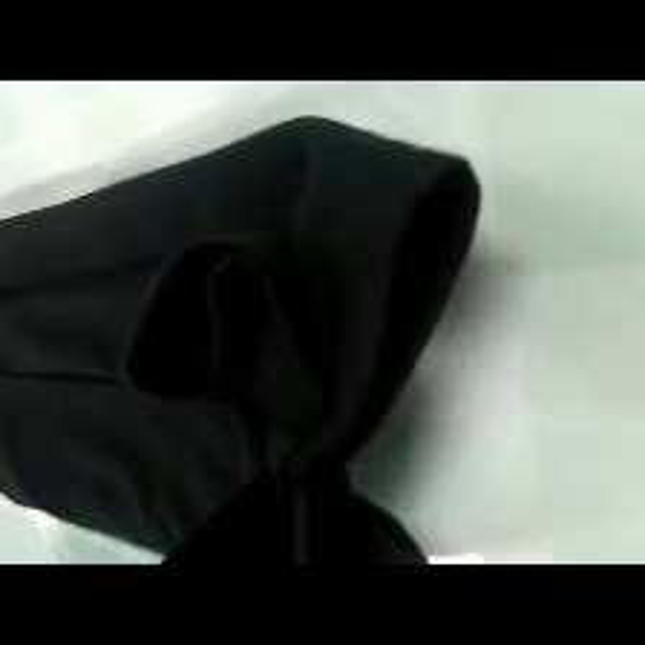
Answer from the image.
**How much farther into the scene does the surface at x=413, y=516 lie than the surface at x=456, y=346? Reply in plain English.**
1.4 inches more distance.

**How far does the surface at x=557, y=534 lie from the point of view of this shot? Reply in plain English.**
Approximately 6.9 inches.

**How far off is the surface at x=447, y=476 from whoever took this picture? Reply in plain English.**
The surface at x=447, y=476 sits about 7.6 inches away.

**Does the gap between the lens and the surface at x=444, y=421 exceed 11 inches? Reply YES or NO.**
NO.

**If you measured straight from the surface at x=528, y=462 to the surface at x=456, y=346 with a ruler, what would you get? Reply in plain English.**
Around 1.4 inches.

